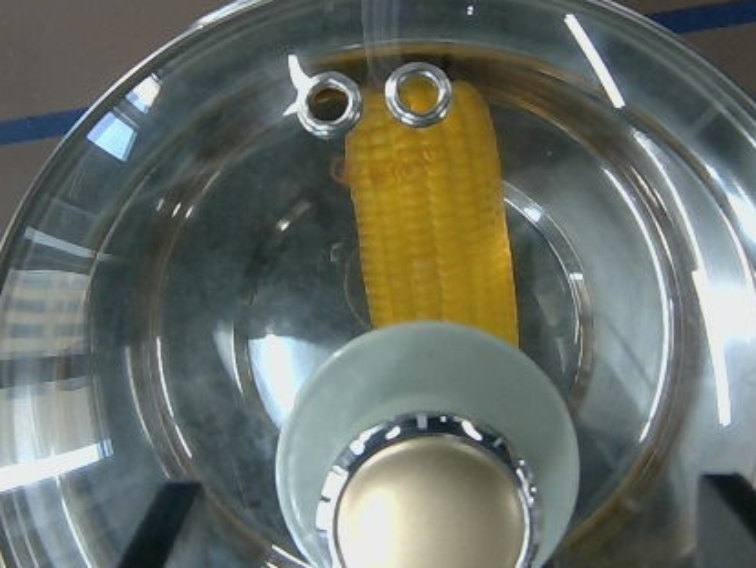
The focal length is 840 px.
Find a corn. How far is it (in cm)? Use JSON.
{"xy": [424, 183], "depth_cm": 25.7}
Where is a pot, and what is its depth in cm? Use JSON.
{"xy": [214, 238], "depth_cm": 27.3}
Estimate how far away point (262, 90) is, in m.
0.234
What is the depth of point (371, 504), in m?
0.167
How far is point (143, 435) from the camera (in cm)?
26.5
